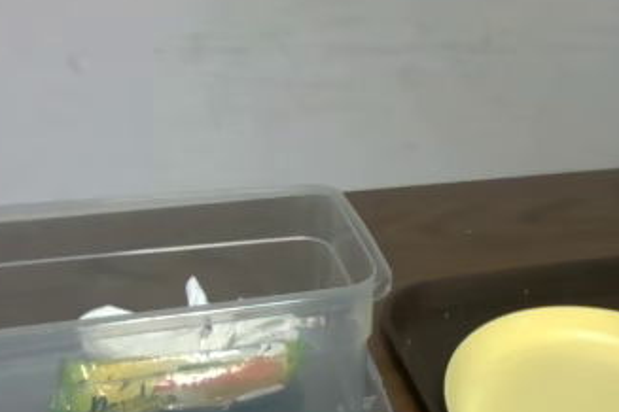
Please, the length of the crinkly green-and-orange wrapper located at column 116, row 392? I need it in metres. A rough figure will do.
0.10 metres
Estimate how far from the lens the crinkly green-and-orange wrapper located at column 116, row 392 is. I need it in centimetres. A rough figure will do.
26 centimetres
